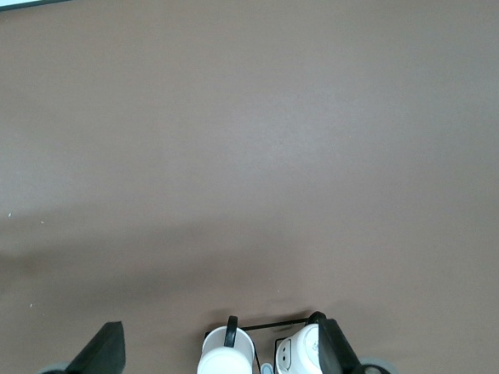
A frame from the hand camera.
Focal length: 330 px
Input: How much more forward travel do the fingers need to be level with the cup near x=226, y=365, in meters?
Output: 0.316
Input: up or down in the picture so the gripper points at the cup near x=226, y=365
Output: down
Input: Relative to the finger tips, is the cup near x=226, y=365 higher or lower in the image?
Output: lower
